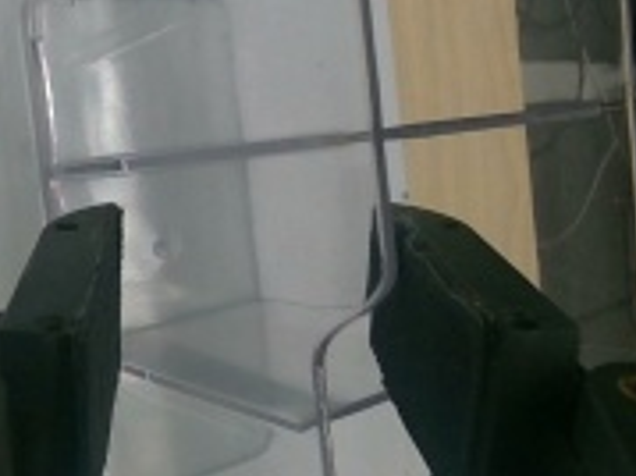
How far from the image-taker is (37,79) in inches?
6.59

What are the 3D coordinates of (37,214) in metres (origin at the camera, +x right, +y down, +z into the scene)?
(-0.064, -0.005, 0.168)

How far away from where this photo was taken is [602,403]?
0.07m

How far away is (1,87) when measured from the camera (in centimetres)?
16.2

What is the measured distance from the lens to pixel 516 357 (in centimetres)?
7.6

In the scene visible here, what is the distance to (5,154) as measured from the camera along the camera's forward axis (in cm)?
16.3

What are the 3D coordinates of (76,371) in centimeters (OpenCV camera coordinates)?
(-2.2, 1.2, 6.9)

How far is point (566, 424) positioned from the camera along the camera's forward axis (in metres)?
0.08

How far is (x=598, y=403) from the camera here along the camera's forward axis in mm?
72

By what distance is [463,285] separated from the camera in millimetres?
83

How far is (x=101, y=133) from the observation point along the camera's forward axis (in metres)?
0.17

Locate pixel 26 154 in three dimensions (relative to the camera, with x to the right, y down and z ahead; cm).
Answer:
(-6.6, -1.9, 16.6)
